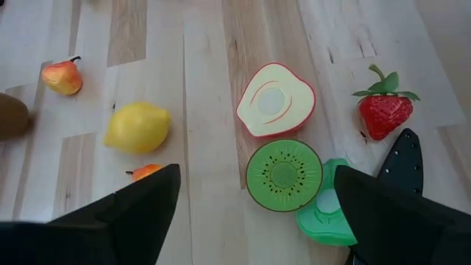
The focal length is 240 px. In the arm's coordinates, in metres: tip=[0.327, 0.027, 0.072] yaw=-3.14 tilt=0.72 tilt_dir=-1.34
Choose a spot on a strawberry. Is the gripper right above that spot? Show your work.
Strawberry: pixel (385, 107)
Spot straight below the gripper: (267, 187)
Gap right in the image ≈ 0.083 m
Gap up in the image ≈ 0.053 m
Image right, in the arm's axes = (cos(yaw), sin(yaw)) = (cos(-3.14), sin(-3.14)) = (-1.000, -0.002)
Image up, in the arm's axes = (-sin(yaw), cos(yaw)) = (0.002, -1.000)
Move = gap right × image right + gap up × image up = 0.083 × (-1.000, -0.002) + 0.053 × (0.002, -1.000) = (-0.083, -0.053) m
New position = tip + move = (0.327, 0.027) + (-0.083, -0.053) = (0.244, -0.026) m
Distance to move = √((-0.083)² + (-0.053)²) = 0.098 m
Lined up (within 0.02 m)? 0.098 ≥ 0.02, so no
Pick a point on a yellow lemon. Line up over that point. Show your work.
Yellow lemon: pixel (140, 122)
Spot straight below the gripper: (267, 187)
Gap right in the image ≈ -0.099 m
Gap up in the image ≈ 0.051 m
Image right, in the arm's axes = (cos(yaw), sin(yaw)) = (cos(-3.14), sin(-3.14)) = (-1.000, -0.002)
Image up, in the arm's axes = (-sin(yaw), cos(yaw)) = (0.002, -1.000)
Move = gap right × image right + gap up × image up = -0.099 × (-1.000, -0.002) + 0.051 × (0.002, -1.000) = (0.099, -0.051) m
New position = tip + move = (0.327, 0.027) + (0.099, -0.051) = (0.426, -0.024) m
Distance to move = √(0.099² + (-0.051)²) = 0.111 m
Lined up to begin with (within 0.02 m)? 0.111 ≥ 0.02, so no
